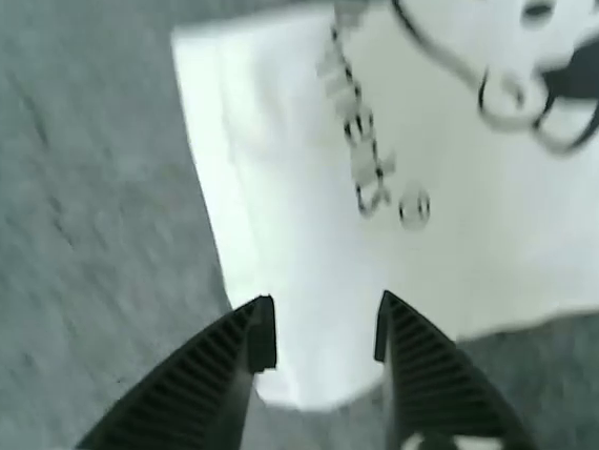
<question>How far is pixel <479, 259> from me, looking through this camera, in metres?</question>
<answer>I'd say 0.199 m.</answer>
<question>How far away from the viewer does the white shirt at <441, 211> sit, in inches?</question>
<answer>Estimated at 7.8 in.</answer>
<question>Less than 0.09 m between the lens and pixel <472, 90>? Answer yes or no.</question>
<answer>no</answer>
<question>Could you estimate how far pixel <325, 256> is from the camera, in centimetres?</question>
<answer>Roughly 20.4 cm.</answer>
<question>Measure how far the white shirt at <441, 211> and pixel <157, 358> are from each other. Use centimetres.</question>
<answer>roughly 14.1 cm</answer>
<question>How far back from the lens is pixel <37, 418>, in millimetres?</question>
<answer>221 mm, roughly.</answer>
